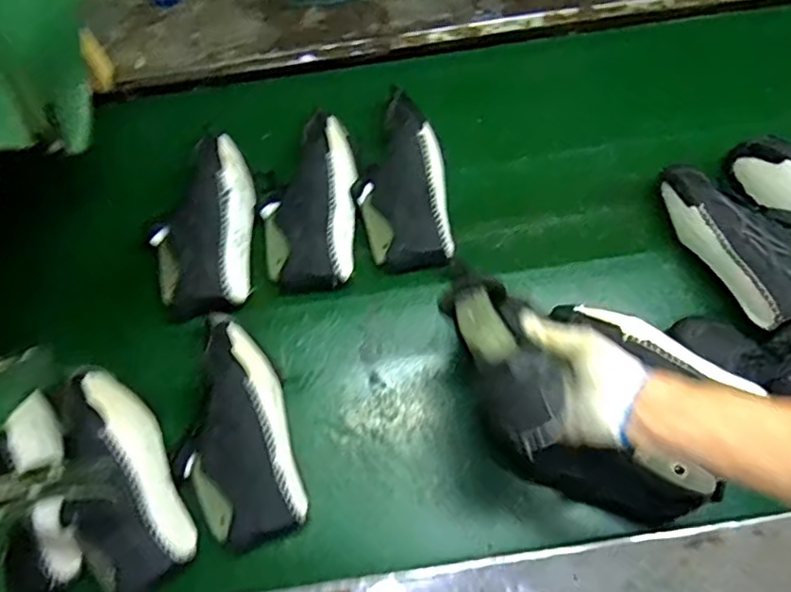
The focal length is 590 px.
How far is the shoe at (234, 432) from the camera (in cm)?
73.5
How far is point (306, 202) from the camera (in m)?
0.817
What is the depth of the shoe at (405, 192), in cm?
87.2
